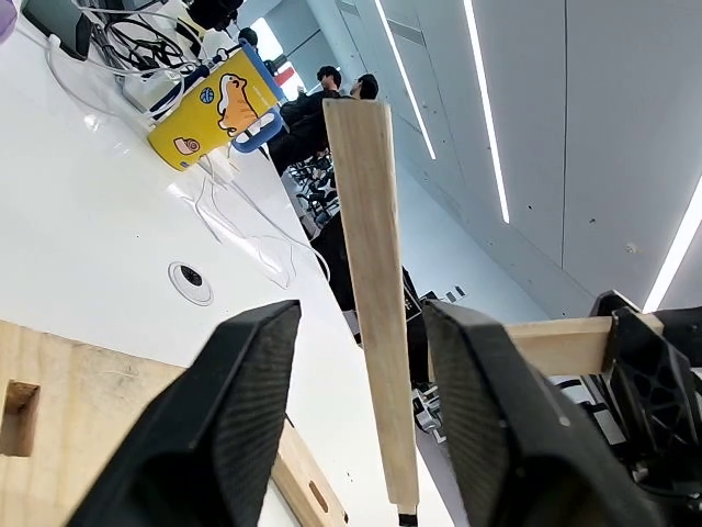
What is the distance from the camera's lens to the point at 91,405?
175mm

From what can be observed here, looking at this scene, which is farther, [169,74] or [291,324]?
[169,74]

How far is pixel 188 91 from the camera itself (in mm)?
509

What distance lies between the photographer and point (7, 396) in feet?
0.485

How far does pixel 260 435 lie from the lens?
0.073 m

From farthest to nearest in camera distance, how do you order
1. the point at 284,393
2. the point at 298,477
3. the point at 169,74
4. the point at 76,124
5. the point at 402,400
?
the point at 169,74 > the point at 76,124 > the point at 298,477 > the point at 402,400 > the point at 284,393

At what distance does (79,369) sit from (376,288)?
181mm

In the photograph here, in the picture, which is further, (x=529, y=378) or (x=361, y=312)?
(x=361, y=312)

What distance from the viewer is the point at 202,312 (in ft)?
1.171

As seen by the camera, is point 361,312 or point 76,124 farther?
point 76,124

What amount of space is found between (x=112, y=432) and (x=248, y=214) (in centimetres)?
60.0

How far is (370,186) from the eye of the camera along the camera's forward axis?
9.2 cm

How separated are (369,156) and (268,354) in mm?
57

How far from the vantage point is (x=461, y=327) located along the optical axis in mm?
72

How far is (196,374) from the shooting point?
6.2cm

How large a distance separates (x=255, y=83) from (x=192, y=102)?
0.097 m

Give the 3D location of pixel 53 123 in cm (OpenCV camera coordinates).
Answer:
(-31.1, -16.7, 33.6)

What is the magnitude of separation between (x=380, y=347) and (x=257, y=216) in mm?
712

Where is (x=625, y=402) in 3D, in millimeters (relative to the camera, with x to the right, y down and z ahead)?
(111, 48, 137)

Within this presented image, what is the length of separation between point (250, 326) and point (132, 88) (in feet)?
2.180

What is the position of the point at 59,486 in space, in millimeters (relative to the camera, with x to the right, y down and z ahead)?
(-129, 86, 141)

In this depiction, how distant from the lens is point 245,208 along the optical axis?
721 mm

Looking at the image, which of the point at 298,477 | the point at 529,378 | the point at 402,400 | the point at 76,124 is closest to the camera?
the point at 529,378
